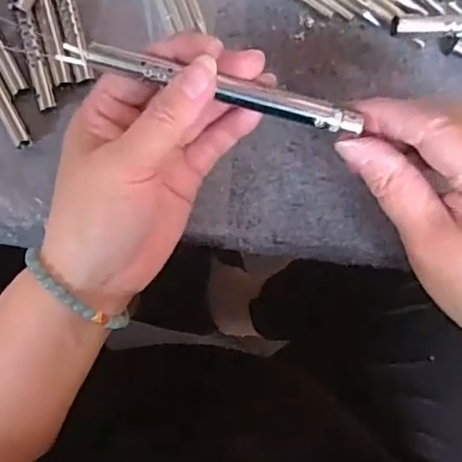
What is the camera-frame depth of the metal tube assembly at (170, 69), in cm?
25.0
